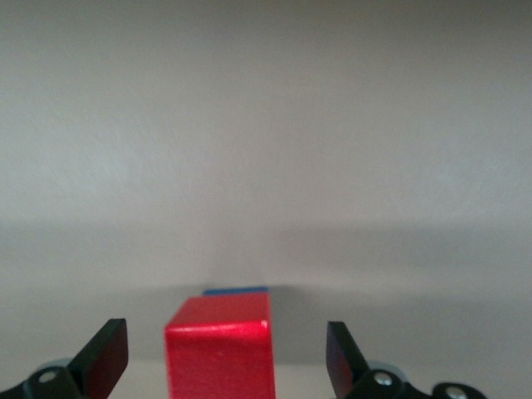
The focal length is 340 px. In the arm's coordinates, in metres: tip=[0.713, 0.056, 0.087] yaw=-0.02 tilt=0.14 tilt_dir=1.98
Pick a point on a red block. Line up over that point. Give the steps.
Red block: pixel (222, 365)
Spot straight below the gripper: (231, 328)
Error right in the image ≈ -0.004 m
Error up in the image ≈ -0.017 m
Image right, in the arm's axes = (cos(yaw), sin(yaw)) = (cos(-0.02), sin(-0.02)) = (1.000, -0.020)
Image up, in the arm's axes = (-sin(yaw), cos(yaw)) = (0.020, 1.000)
Move = error right * image right + error up * image up = -0.004 * (1.000, -0.020) + (-0.017) * (0.020, 1.000) = (-0.004, -0.017) m
New position = tip + move = (0.713, 0.056) + (-0.004, -0.017) = (0.709, 0.039) m
Distance to move = sqrt((-0.004)^2 + (-0.017)^2) = 0.017 m
Lined up before the move (within 0.02 m)? 0.017 < 0.02, so yes
